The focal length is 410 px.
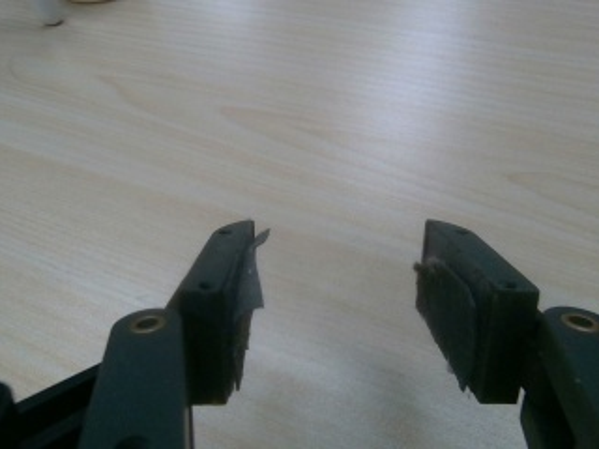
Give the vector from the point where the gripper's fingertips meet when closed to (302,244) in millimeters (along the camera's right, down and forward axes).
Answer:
(-9, 1, 45)

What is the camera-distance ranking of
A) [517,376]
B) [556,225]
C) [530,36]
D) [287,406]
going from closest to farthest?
[517,376] < [287,406] < [556,225] < [530,36]

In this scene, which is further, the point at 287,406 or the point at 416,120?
the point at 416,120

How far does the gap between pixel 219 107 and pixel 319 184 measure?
79 mm

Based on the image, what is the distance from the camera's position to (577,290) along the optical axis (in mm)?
138

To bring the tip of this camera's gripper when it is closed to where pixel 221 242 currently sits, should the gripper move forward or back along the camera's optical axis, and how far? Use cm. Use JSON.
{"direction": "back", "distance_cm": 2.2}

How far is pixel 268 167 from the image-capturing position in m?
0.185

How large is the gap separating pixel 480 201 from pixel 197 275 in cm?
13.1

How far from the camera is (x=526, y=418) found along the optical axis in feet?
0.221

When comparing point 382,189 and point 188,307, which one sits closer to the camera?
point 188,307

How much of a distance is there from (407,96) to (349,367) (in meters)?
0.150

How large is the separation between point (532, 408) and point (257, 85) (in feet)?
0.674

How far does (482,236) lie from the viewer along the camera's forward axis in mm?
155

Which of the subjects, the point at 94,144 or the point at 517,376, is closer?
the point at 517,376

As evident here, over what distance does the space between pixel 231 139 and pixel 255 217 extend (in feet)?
0.174

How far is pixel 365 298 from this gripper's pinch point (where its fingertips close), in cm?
3.7

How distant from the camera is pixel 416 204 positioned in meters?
0.167

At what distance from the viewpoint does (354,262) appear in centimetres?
15.1

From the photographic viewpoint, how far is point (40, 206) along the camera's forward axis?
6.93 inches

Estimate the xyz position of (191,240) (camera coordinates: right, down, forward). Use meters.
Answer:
(-0.042, 0.006, 0.161)

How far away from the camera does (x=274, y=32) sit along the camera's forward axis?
0.270 meters

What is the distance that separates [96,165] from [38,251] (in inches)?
1.97

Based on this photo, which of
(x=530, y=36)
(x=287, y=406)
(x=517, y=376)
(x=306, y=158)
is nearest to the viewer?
(x=517, y=376)

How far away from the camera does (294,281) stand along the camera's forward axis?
5.78 inches

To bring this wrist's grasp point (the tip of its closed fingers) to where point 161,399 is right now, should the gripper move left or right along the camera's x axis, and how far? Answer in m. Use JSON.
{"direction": "left", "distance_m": 0.027}

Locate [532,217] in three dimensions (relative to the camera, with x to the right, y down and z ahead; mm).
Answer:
(92, -3, 159)

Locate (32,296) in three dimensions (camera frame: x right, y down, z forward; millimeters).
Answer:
(-97, 26, 147)
